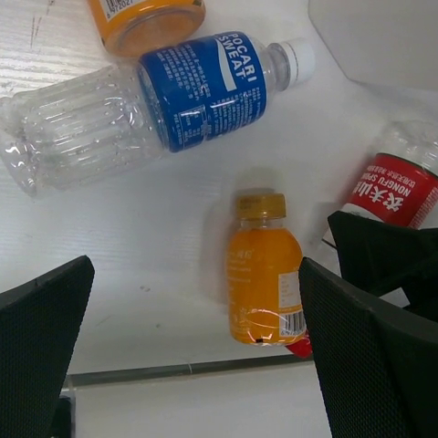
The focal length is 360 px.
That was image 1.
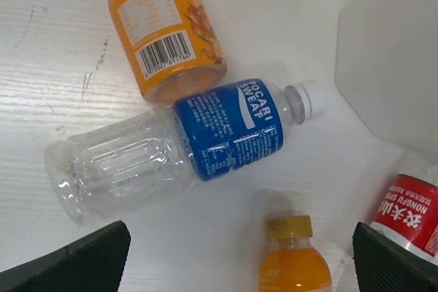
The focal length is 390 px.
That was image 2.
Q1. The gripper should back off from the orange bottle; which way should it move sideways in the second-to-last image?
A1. Right.

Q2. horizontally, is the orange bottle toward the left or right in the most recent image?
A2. Right.

